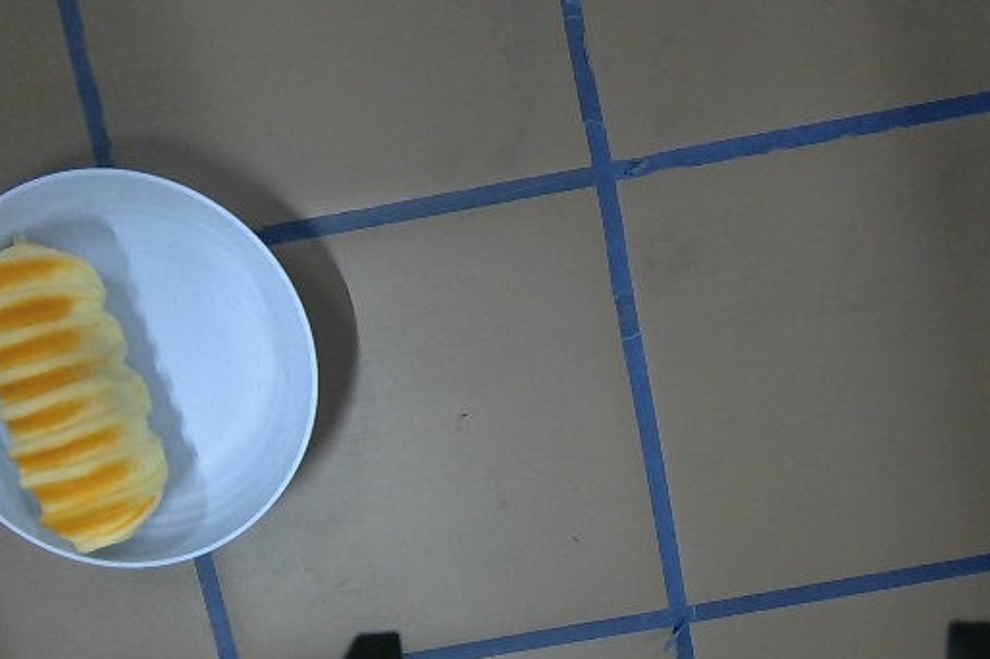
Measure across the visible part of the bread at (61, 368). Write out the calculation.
Real size ~ 15.3 cm
Edges: (24, 241), (114, 544)
Size in pixels = sqrt((114 - 24)**2 + (544 - 241)**2) = 316 px
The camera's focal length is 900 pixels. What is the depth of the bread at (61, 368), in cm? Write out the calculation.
Depth = focal length * real size / size in pixels = 900 * 15.3 / 316 = 43.6 cm
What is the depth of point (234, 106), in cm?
44.8
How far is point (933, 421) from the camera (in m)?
0.468
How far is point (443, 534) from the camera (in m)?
0.478
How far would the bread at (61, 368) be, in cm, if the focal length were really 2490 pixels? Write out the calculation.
Depth = focal length * real size / size in pixels = 2490 * 15.3 / 316 = 120.6 cm
